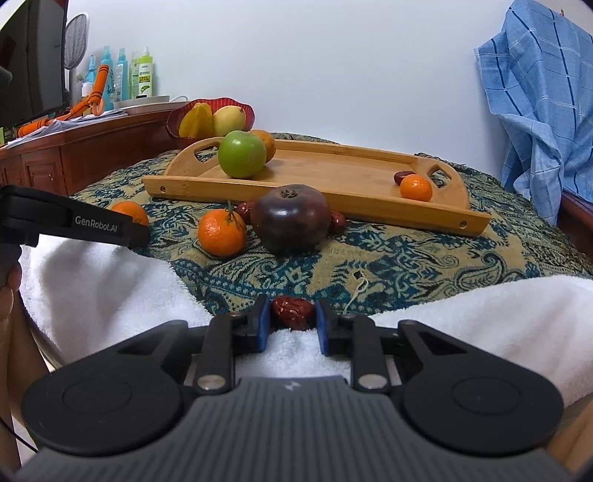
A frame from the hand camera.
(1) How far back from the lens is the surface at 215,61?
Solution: 29.3 in
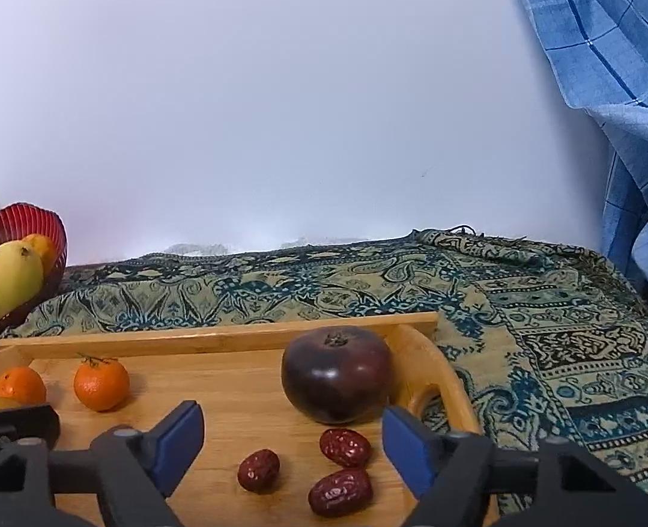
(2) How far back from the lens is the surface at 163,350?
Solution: 13.0 in
